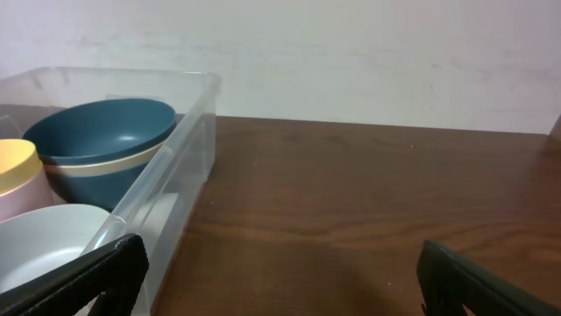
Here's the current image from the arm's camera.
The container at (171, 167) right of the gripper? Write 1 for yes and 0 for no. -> 0
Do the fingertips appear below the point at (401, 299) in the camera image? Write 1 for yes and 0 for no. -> 0.
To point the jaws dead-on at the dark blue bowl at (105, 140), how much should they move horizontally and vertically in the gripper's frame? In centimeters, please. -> Left 24.6 cm and down 7.4 cm.
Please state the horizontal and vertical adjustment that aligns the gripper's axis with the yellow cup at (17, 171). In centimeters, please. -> Left 22.0 cm and down 3.9 cm.
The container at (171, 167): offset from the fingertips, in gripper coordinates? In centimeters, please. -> Left 8.8 cm, down 3.3 cm and forward 13.4 cm.
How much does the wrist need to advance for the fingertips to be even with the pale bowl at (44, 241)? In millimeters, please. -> 128 mm.
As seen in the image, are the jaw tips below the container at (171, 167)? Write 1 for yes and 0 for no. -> 1.
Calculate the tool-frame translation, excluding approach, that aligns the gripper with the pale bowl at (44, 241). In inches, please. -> Left 8.4 in and down 4.2 in.
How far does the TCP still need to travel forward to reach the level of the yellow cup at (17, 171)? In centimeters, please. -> 13.8 cm.
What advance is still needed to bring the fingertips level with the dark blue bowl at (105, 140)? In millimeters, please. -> 299 mm.
